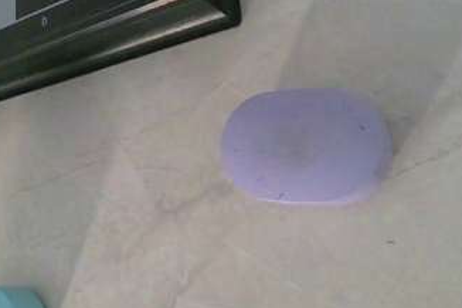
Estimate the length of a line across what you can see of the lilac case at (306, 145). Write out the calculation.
Physical size ≈ 4.0 cm
Edges: (306, 88), (306, 205)
Apparent size = 205 − 88 = 117 px
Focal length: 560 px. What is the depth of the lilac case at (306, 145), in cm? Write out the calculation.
Distance = focal length × physical size ÷ apparent size = 560 × 4.0 ÷ 117 = 19.1 cm
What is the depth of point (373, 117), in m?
0.18
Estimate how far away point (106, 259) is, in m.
0.27
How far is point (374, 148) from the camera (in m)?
0.18
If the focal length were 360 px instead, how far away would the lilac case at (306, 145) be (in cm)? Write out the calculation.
Distance = focal length × physical size ÷ apparent size = 360 × 4.0 ÷ 117 = 12.3 cm
